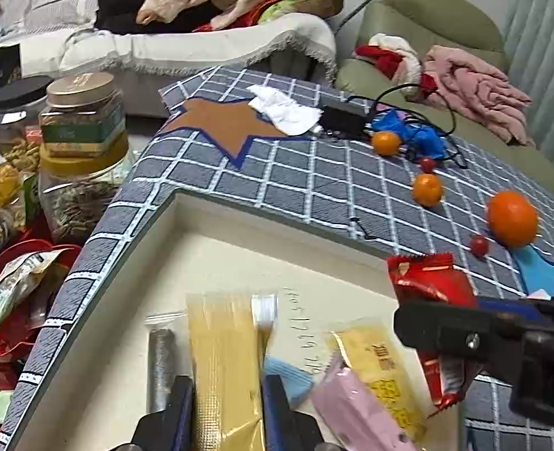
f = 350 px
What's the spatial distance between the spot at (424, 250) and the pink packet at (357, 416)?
20.7 cm.
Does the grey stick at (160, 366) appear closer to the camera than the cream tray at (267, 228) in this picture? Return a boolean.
True
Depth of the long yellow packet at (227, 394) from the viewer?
10.2 cm.
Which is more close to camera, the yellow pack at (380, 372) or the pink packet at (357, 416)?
The pink packet.
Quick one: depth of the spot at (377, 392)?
16.7 cm.
